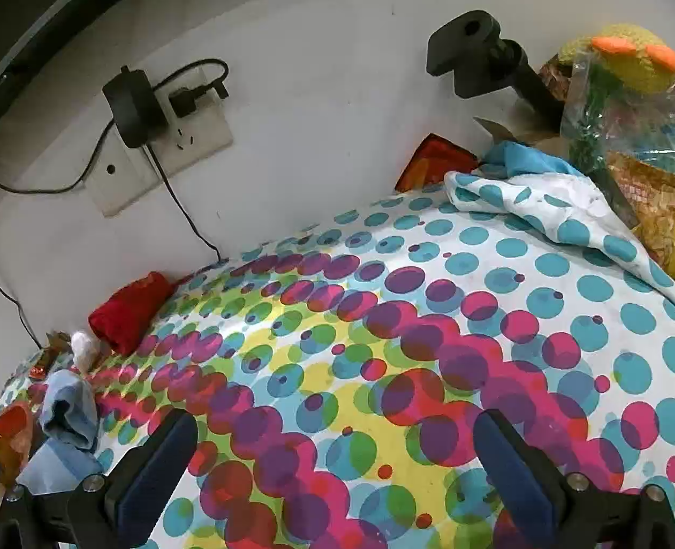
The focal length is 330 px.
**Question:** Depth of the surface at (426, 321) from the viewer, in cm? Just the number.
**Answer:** 18.6

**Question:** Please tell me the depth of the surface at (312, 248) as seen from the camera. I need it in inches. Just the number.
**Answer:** 12.0

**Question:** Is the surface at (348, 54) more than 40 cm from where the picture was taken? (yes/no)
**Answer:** No

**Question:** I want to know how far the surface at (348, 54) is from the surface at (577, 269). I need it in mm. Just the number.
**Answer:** 260

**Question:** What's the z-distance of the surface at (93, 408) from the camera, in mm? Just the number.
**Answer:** 208

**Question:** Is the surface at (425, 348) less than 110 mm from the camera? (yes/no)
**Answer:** No

